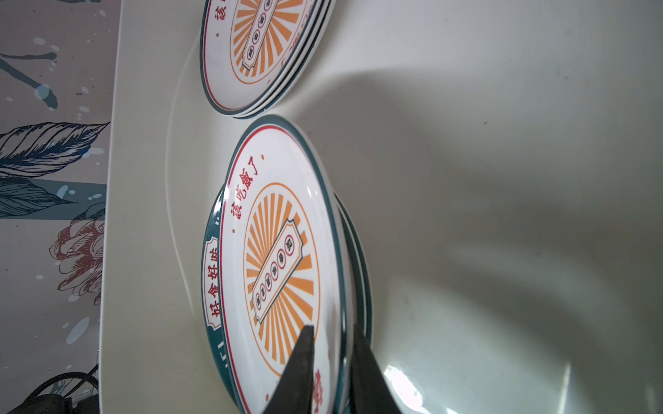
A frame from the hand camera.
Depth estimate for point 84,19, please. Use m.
roughly 0.489m
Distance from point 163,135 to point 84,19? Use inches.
roughly 20.6in
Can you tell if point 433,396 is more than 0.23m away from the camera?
nope
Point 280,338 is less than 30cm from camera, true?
yep
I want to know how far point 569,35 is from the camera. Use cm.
roughly 8.6cm
